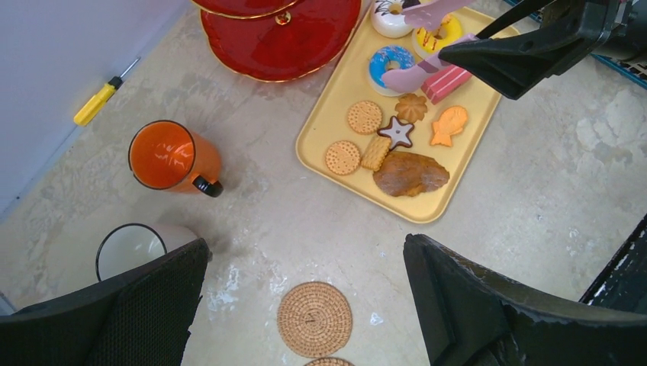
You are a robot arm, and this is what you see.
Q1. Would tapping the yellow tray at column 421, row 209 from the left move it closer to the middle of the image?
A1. No.

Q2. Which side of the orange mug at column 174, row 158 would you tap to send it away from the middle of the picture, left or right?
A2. Right.

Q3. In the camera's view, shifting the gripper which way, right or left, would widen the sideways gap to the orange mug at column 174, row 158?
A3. Right.

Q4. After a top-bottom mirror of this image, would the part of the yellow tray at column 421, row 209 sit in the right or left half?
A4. Right.

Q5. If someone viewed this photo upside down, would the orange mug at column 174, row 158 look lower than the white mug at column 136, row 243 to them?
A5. Yes.

